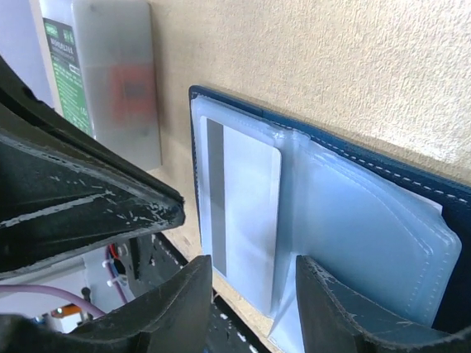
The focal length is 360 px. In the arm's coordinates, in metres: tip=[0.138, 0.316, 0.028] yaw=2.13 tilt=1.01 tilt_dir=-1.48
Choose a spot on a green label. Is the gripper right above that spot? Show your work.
Green label: at (59, 32)
Spot straight below the gripper: (274, 258)
Error right in the picture ≈ -0.158 m
Error up in the picture ≈ 0.091 m
Picture right, in the arm's axes = (cos(yaw), sin(yaw)) = (cos(2.13), sin(2.13)) = (-0.531, 0.848)
Picture up, in the arm's axes = (-sin(yaw), cos(yaw)) = (-0.848, -0.531)
Move = error right * picture right + error up * picture up = -0.158 * (-0.531, 0.848) + 0.091 * (-0.848, -0.531) = (0.007, -0.182) m
Target = tip + move = (0.138, 0.316) + (0.007, -0.182) = (0.145, 0.134) m
Length of the move = sqrt(0.007^2 + (-0.182)^2) = 0.182 m
Lined up (within 0.02 m)? 0.182 >= 0.02, so no
